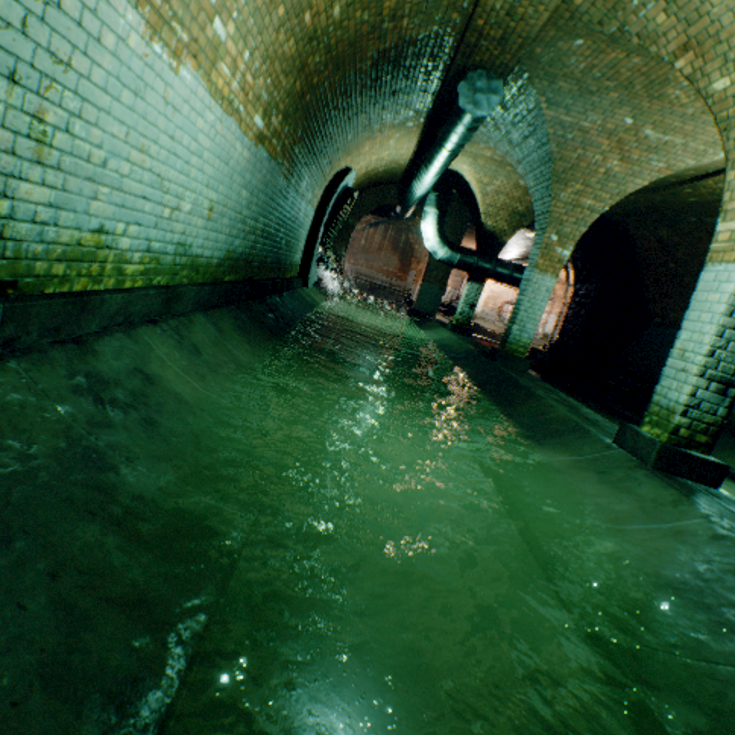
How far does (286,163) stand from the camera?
682cm

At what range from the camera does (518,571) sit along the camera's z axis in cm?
292

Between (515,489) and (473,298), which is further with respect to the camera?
(473,298)

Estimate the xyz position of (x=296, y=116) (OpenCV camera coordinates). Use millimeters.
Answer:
(-968, -3398, 6293)

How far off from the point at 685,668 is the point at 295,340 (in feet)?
17.1

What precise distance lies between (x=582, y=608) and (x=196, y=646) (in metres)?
1.92

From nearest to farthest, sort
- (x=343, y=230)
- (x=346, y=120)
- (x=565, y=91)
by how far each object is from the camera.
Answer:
(x=565, y=91) → (x=346, y=120) → (x=343, y=230)

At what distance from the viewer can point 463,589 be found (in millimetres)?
2538

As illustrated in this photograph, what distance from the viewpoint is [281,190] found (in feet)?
23.6

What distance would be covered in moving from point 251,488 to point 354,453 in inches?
55.6

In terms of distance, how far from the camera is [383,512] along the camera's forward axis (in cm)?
303

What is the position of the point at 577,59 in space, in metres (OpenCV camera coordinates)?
(2.77, -4.11, 6.48)

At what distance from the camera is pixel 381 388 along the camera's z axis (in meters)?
6.35

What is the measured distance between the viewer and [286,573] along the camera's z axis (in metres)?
2.16

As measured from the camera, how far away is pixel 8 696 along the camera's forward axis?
113 cm

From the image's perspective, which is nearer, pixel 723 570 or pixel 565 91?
pixel 723 570

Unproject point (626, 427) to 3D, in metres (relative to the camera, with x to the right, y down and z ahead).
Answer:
(2.48, 0.56, 4.99)

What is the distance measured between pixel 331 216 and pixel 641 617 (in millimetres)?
10803

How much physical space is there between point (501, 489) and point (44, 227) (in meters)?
3.50

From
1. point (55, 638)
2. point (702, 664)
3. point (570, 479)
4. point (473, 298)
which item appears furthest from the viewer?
point (473, 298)

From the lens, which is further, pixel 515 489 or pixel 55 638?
pixel 515 489

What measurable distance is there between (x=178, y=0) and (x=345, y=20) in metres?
3.32

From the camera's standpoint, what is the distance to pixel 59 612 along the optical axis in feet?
4.51
